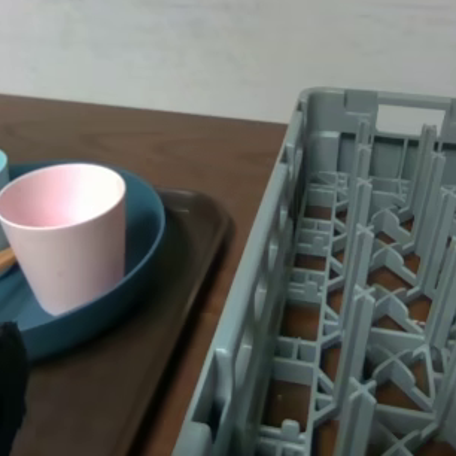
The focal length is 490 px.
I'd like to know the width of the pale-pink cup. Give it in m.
0.069

